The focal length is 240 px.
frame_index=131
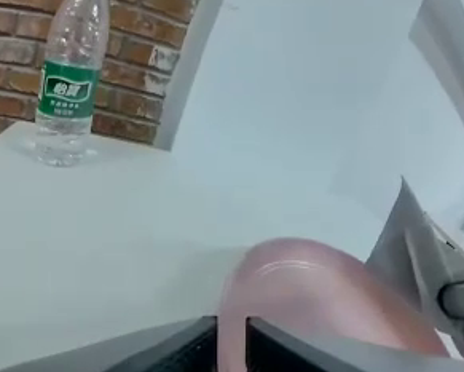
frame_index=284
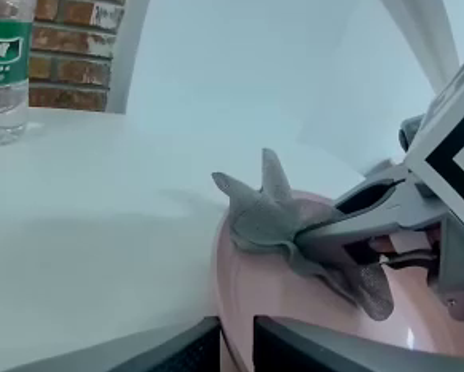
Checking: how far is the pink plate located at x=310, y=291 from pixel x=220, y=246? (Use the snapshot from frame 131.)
Estimated: 4.1 inches.

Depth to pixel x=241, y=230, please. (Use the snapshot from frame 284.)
Pixel x=241, y=230 sits about 7.1 inches away.

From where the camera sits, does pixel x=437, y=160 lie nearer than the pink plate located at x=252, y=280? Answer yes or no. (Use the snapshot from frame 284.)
Yes

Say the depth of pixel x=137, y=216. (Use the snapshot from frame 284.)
Depth: 7.3 inches.

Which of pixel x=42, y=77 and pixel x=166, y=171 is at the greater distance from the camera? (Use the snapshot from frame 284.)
Pixel x=42, y=77 is deeper.

